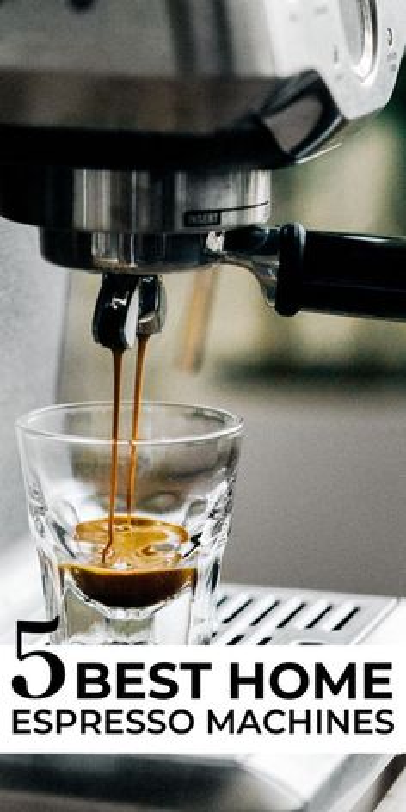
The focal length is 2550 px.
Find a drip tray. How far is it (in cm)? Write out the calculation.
Position in the image: (296, 616)
Edges: (219, 616), (391, 611)
Size in the image = √((391 - 219)² + (616 - 611)²) = 172 px
True size ≈ 6.2 cm
Depth = focal length · true size / size in the image = 2550 · 6.2 / 172 = 91.9 cm
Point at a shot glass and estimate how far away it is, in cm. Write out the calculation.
Position in the image: (123, 537)
Edges: (124, 403), (136, 642)
Size in the image = √((136 - 124)² + (642 - 403)²) = 239 px
True size ≈ 8.0 cm
Depth = focal length · true size / size in the image = 2550 · 8.0 / 239 = 85.4 cm
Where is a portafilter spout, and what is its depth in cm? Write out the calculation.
Position in the image: (128, 310)
Edges: (98, 343), (155, 277)
Size in the image = √((155 - 98)² + (343 - 277)²) = 87 px
True size ≈ 2.7 cm
Depth = focal length · true size / size in the image = 2550 · 2.7 / 87 = 79.1 cm
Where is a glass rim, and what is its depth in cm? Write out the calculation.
Position in the image: (107, 441)
Edges: (16, 424), (243, 424)
Size in the image = 243 - 16 = 227 px
True size ≈ 7.6 cm
Depth = focal length · true size / size in the image = 2550 · 7.6 / 227 = 85.4 cm
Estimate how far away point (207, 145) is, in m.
0.725
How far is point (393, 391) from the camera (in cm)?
108.3
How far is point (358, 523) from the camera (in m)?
1.077
